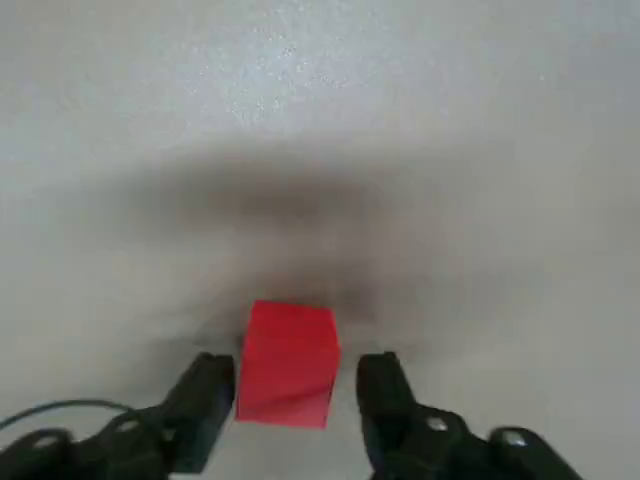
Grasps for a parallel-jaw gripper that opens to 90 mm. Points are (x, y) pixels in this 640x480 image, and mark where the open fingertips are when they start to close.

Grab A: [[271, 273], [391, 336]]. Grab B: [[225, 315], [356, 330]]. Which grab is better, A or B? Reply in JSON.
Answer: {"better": "B", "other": "slips"}

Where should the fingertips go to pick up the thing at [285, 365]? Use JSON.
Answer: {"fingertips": [[222, 340], [353, 356]]}

